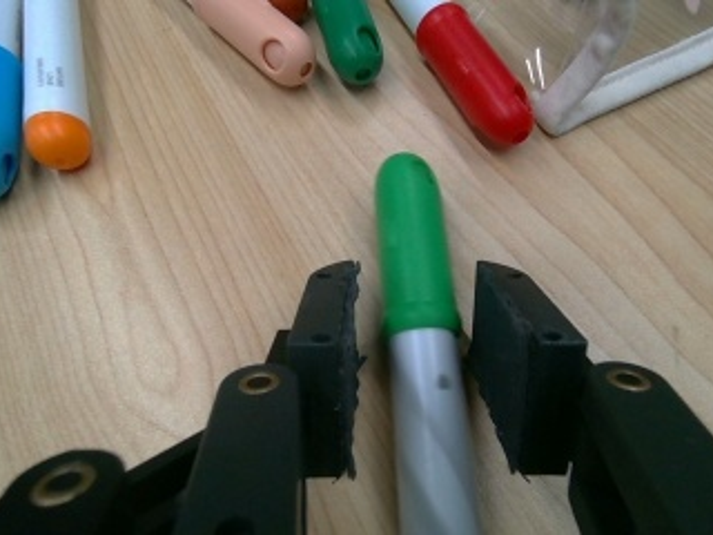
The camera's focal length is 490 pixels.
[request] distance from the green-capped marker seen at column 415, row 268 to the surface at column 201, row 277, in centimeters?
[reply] 5.7 centimeters
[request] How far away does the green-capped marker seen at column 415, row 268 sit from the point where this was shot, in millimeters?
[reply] 93 millimeters
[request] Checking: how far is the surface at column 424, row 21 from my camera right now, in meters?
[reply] 0.143 meters
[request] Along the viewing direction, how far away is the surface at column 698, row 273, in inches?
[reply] 4.6 inches
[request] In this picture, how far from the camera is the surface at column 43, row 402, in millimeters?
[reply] 108 millimeters
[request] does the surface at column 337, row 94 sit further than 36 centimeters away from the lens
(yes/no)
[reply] no
